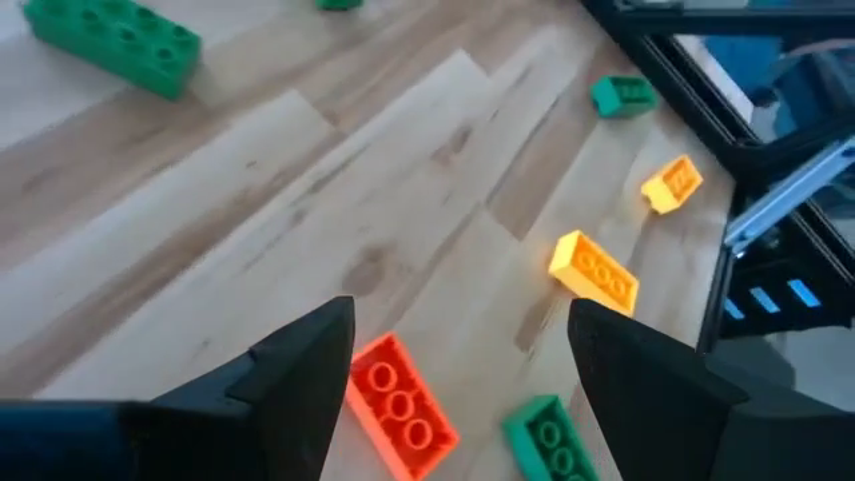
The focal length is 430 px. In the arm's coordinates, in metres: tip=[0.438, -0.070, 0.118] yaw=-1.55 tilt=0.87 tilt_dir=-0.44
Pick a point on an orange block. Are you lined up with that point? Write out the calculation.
Orange block: at (393, 402)
Where the gripper would land if it went straight down: (328, 374)
Gap right in the picture ≈ 0.030 m
Gap up in the picture ≈ -0.014 m
Picture right, in the arm's axes = (cos(yaw), sin(yaw)) = (cos(-1.55), sin(-1.55)) = (0.021, -1.000)
Picture up, in the arm's axes = (-sin(yaw), cos(yaw)) = (1.000, 0.021)
Move = gap right × picture right + gap up × picture up = 0.030 × (0.021, -1.000) + (-0.014) × (1.000, 0.021) = (-0.013, -0.030) m
Goal = tip + move = (0.438, -0.070) + (-0.013, -0.030) = (0.425, -0.100) m
Distance to move = √((-0.013)² + (-0.030)²) = 0.033 m
Lined up (within 0.02 m)? 0.033 ≥ 0.02, so no
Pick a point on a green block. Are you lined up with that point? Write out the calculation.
Green block: at (108, 31)
Where the gripper would land if it went straight down: (328, 374)
Gap right in the picture ≈ -0.124 m
Gap up in the picture ≈ 0.144 m
Picture right, in the arm's axes = (cos(yaw), sin(yaw)) = (cos(-1.55), sin(-1.55)) = (0.021, -1.000)
Picture up, in the arm's axes = (-sin(yaw), cos(yaw)) = (1.000, 0.021)
Move = gap right × picture right + gap up × picture up = -0.124 × (0.021, -1.000) + 0.144 × (1.000, 0.021) = (0.141, 0.127) m
Goal = tip + move = (0.438, -0.070) + (0.141, 0.127) = (0.579, 0.057) m
Distance to move = √(0.141² + 0.127²) = 0.190 m
Lined up (within 0.02 m)? 0.190 ≥ 0.02, so no
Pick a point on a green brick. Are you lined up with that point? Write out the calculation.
Green brick: at (621, 94)
Where the gripper would land if it went straight down: (328, 374)
Gap right in the picture ≈ 0.237 m
Gap up in the picture ≈ 0.254 m
Picture right, in the arm's axes = (cos(yaw), sin(yaw)) = (cos(-1.55), sin(-1.55)) = (0.021, -1.000)
Picture up, in the arm's axes = (-sin(yaw), cos(yaw)) = (1.000, 0.021)
Move = gap right × picture right + gap up × picture up = 0.237 × (0.021, -1.000) + 0.254 × (1.000, 0.021) = (0.259, -0.232) m
Goal = tip + move = (0.438, -0.070) + (0.259, -0.232) = (0.697, -0.302) m
Distance to move = √(0.259² + (-0.232)²) = 0.348 m
Lined up (within 0.02 m)? 0.348 ≥ 0.02, so no
